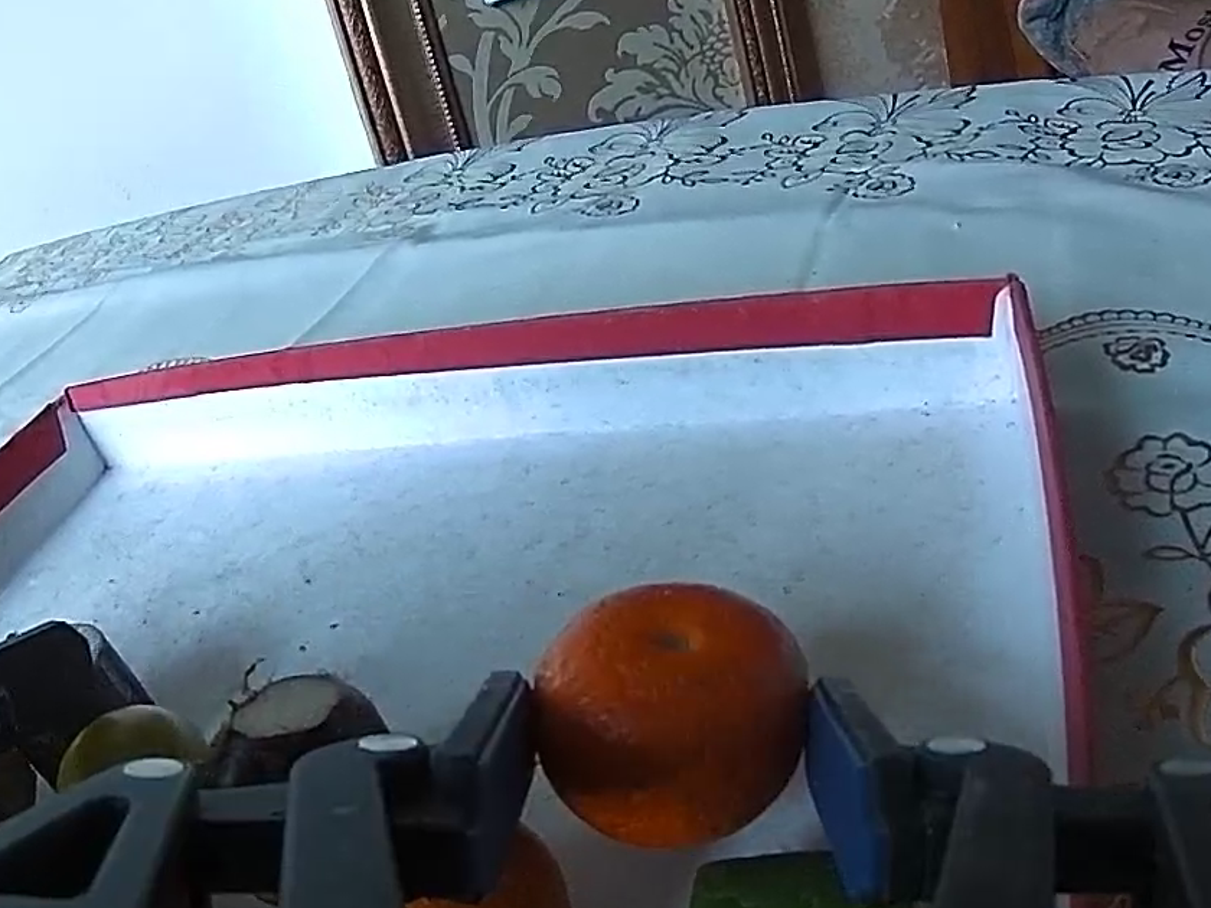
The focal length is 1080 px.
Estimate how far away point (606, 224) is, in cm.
44.6
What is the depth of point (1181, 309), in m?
0.291
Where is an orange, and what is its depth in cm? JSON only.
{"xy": [676, 691], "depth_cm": 13.2}
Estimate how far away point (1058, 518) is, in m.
0.181
